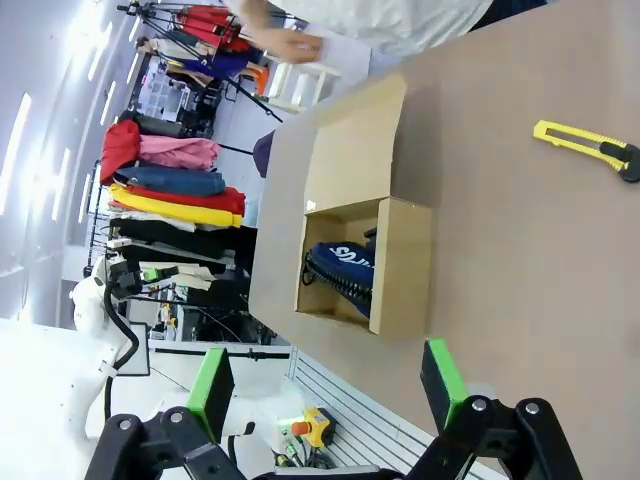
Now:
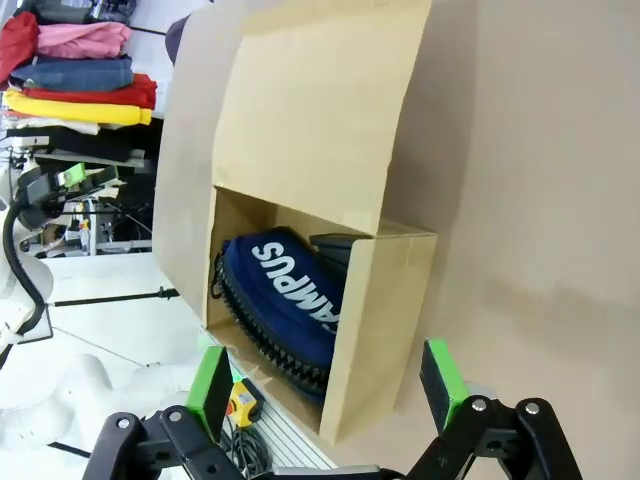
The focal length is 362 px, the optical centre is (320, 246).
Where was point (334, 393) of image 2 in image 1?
[376, 294]
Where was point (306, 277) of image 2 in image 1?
[363, 259]
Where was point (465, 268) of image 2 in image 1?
[448, 221]
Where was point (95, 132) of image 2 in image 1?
[192, 230]
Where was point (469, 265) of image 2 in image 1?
[450, 219]
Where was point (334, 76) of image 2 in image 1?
[367, 134]
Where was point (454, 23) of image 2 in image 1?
[428, 99]
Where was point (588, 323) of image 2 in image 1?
[516, 220]
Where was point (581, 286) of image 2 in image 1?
[506, 203]
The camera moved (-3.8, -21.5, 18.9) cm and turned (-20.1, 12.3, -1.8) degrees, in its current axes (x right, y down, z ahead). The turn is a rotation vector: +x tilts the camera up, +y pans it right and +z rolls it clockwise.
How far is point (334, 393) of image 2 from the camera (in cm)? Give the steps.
Match in image 1: (376, 294)
Lens distortion: too large to triangulate
Depth by eye ≈ 26.7 cm
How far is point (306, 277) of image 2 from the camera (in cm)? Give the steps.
Match in image 1: (363, 259)
Lens distortion: small
Without the rotation = (363, 259) rotated by (20.1, -12.3, 1.8) degrees = (286, 128)
Disparity in y = 128 - 277 = -149 px
Pixels from centre = 128 - 246 = -118 px
Depth = (focal length * move down - pixels from centre * move ahead) / disparity = (362 * (-21.5) - (-118) * 18.9) / (-149) = (-7783 - (-2230.2)) / (-149) = -5552.8 / (-149) = 37.3 cm
